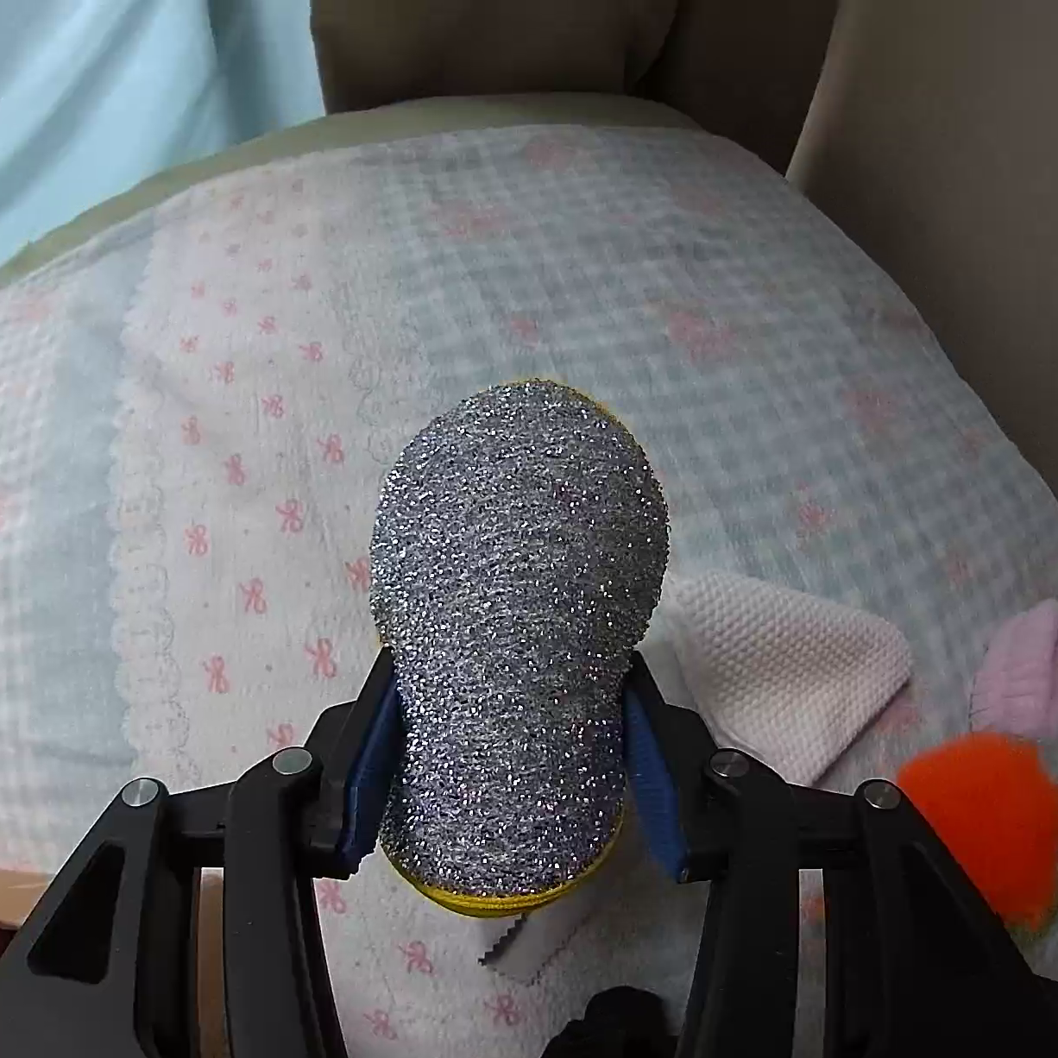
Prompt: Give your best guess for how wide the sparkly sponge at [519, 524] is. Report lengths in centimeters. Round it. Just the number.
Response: 5

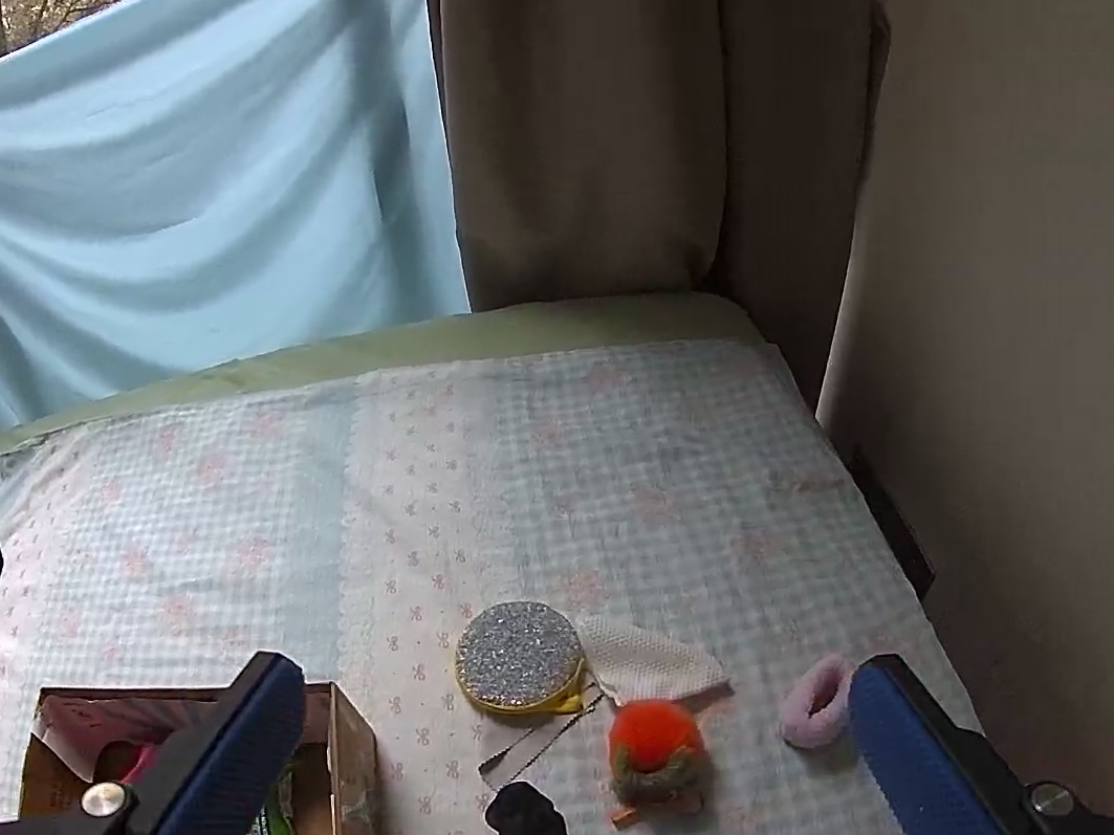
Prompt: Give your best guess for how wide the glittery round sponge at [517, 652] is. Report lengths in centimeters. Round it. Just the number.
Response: 11

